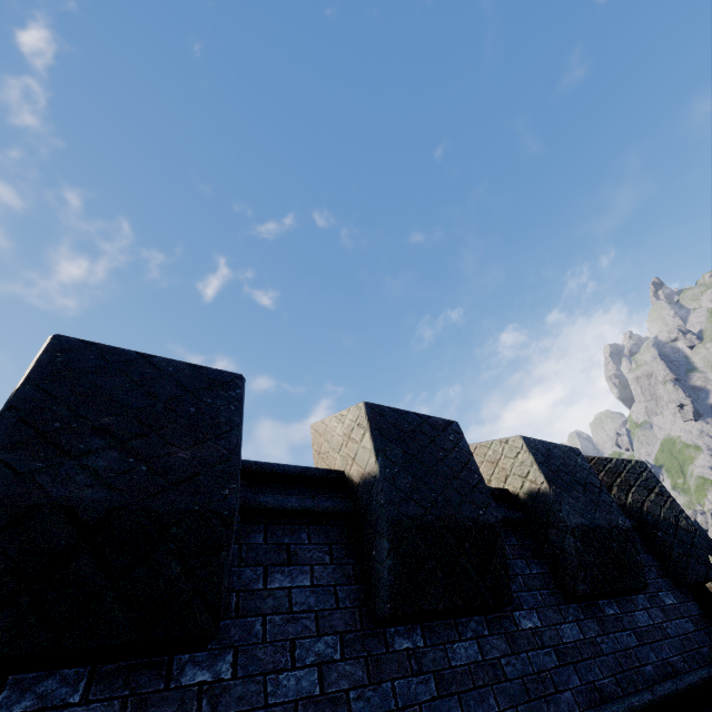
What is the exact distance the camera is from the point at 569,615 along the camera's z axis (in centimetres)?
374

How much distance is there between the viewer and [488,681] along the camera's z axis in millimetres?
2861

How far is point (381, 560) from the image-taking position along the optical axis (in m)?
2.78

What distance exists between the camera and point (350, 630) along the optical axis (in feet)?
8.57

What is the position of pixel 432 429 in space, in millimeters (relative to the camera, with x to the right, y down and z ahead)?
(828, 804, 3869)

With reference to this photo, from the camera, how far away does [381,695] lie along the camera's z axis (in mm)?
2432

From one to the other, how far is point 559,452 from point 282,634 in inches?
167

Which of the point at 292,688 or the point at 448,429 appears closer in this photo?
the point at 292,688

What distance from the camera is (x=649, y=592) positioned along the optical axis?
469 centimetres

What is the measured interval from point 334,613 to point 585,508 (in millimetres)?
3393

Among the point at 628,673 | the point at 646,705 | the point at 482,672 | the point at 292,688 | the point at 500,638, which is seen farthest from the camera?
the point at 628,673

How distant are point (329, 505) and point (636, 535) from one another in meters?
5.37

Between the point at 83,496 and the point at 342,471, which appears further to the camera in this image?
the point at 342,471

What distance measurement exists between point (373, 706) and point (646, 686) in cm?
327

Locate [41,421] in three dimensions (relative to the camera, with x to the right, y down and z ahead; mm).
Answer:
(-1824, 378, 2066)

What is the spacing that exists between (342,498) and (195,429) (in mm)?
1516

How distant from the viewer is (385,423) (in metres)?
3.56

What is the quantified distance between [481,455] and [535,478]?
35.1 inches

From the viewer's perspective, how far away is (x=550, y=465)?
460 centimetres

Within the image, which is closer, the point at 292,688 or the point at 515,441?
the point at 292,688

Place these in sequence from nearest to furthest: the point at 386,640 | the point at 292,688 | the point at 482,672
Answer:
1. the point at 292,688
2. the point at 386,640
3. the point at 482,672

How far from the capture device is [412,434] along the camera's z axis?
3.65m

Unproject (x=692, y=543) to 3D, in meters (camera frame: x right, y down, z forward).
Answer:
(5.05, 2.81, 5.34)
